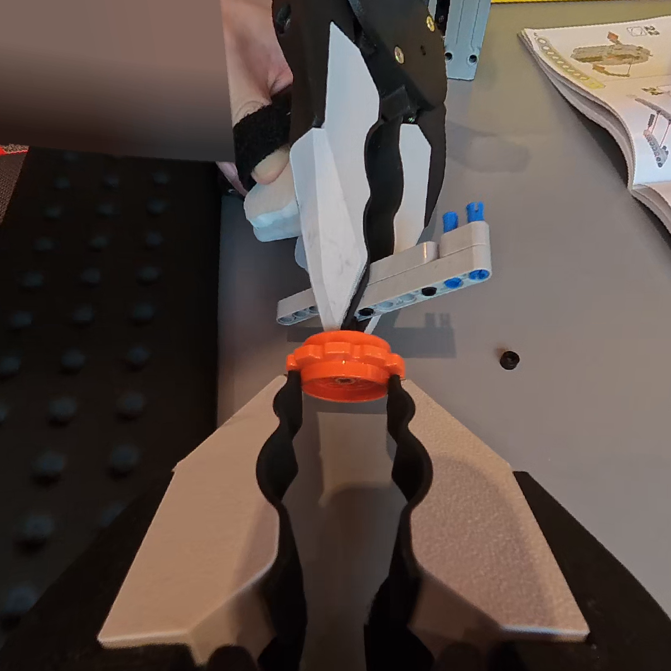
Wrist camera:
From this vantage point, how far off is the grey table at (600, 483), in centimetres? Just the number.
15.8
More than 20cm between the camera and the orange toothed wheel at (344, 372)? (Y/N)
N.
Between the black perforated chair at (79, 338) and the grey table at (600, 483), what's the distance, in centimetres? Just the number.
20.8
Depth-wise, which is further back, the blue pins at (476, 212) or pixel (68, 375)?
pixel (68, 375)
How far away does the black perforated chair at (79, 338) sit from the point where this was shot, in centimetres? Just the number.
18.2
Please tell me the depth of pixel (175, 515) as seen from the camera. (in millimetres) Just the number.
79
